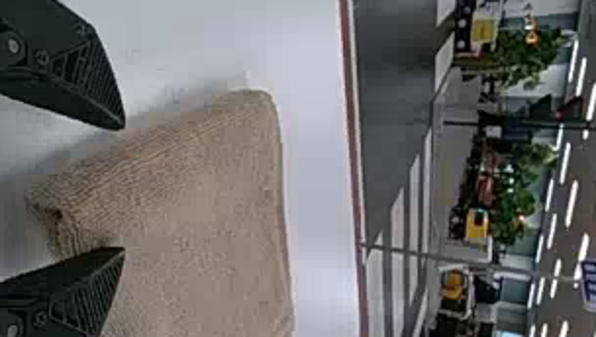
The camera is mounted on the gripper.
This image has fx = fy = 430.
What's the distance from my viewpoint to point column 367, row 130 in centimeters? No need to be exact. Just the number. 358
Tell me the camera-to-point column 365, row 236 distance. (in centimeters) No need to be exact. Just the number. 373
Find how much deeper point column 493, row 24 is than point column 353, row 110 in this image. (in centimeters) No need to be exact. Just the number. 469
